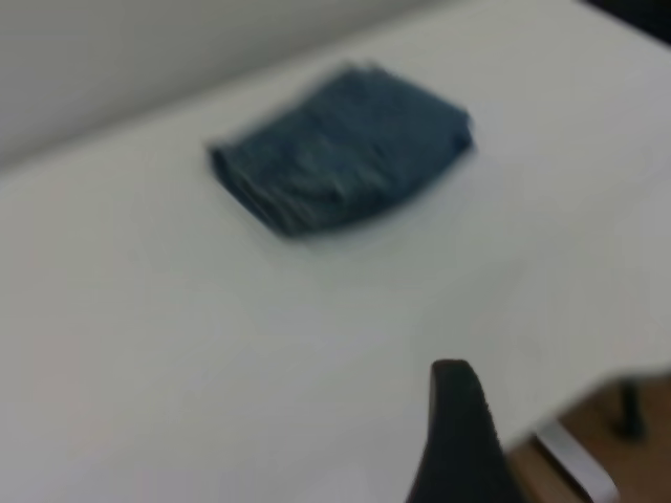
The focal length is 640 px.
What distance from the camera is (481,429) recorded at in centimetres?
10.0

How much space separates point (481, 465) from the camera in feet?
0.292

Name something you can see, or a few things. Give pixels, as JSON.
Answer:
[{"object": "pants", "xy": [342, 152]}]

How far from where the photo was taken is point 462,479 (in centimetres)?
8.5

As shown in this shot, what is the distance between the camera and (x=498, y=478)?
8.6 centimetres

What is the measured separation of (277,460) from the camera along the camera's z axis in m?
0.459

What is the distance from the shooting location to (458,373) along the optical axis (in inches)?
4.83

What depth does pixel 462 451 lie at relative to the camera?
0.092 m
